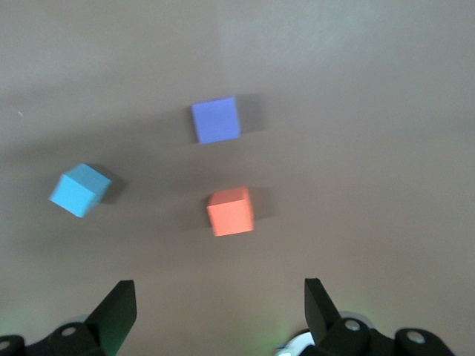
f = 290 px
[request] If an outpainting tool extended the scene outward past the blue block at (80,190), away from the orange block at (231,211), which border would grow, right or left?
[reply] Left.
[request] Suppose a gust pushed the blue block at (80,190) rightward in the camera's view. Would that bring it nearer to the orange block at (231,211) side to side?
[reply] Yes.
